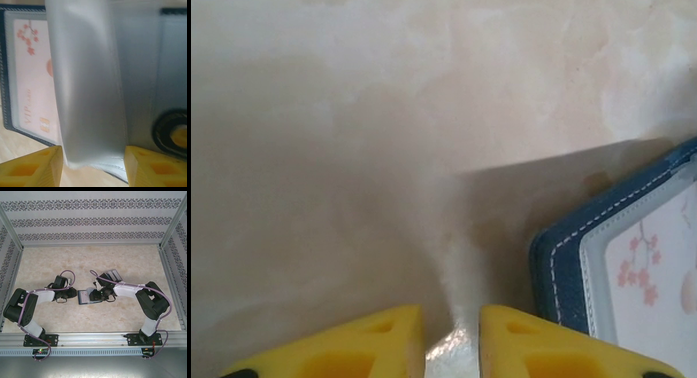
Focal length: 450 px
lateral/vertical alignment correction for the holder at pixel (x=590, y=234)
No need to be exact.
Right by 3 cm and up by 1 cm
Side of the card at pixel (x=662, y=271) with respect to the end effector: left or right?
Right
